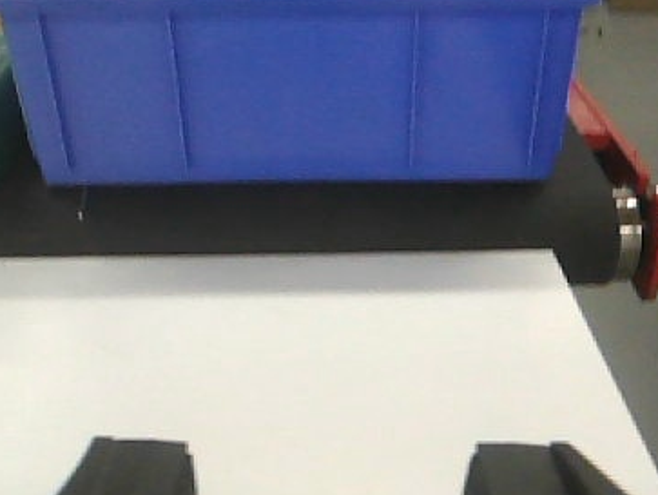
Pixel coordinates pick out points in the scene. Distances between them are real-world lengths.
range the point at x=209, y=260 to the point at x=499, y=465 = 25.2 inches
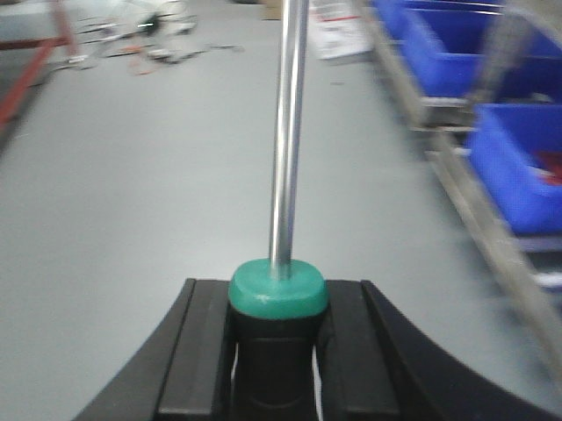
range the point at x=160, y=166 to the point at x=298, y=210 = 24.2 inches
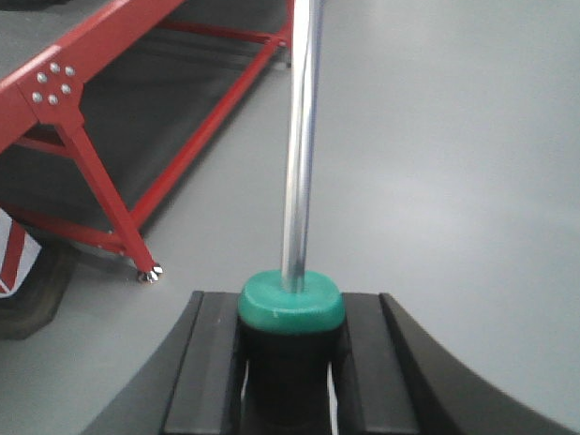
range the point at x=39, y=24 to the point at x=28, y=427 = 38.4 inches
